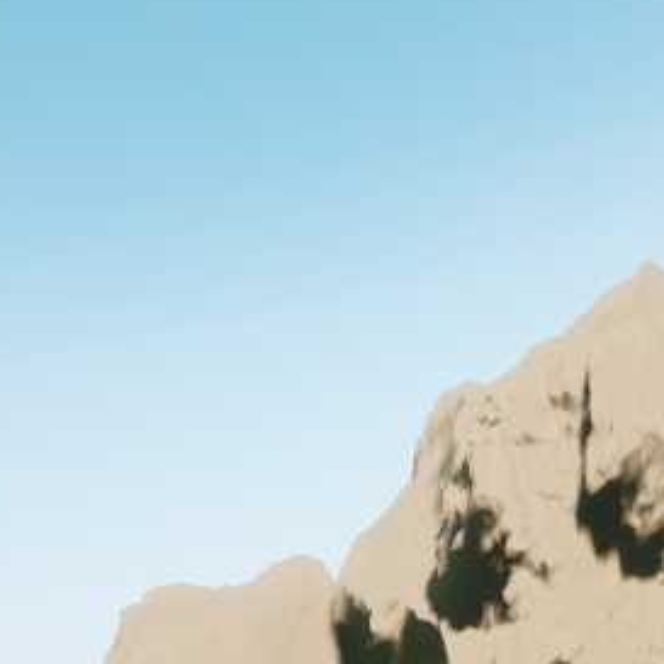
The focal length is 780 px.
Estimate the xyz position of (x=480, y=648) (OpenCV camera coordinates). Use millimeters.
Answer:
(11281, 22407, 60703)

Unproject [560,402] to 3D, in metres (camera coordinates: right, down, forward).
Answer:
(17.82, 5.12, 59.97)

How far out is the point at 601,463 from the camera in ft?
188

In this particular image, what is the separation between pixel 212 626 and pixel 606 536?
1753 inches

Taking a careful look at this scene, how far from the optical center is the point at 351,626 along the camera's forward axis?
83.6 metres

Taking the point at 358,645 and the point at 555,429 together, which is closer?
the point at 555,429

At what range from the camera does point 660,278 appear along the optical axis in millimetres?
77404

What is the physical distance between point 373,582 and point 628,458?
101 feet

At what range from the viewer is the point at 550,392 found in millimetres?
59370

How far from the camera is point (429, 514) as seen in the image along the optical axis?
256 feet

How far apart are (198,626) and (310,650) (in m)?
12.0

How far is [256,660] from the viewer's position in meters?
84.9

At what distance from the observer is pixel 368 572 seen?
79.8m

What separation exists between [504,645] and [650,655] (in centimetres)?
1115

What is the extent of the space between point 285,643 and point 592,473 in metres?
41.3

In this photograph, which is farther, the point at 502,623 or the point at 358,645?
the point at 358,645

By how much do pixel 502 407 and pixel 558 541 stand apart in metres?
10.1

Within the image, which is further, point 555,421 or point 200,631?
point 200,631

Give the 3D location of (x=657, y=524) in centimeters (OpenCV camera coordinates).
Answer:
(2532, 1434, 6096)

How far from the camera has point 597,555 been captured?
198ft

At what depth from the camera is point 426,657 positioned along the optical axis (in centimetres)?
7054
